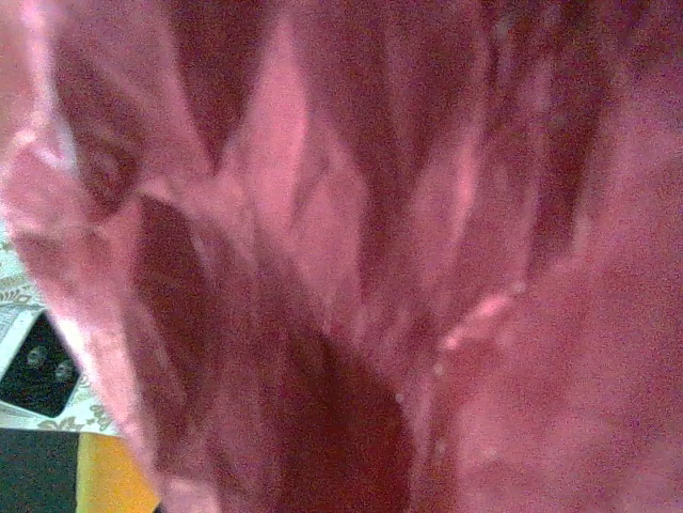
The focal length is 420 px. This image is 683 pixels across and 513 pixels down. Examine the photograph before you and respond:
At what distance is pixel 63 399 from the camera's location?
0.204 metres

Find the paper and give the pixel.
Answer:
(427, 214)

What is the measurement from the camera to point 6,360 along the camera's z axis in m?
0.177

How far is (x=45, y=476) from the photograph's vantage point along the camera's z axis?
12.5cm

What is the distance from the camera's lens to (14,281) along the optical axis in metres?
0.529

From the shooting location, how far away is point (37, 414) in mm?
191

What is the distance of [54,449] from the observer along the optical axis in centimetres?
13.0
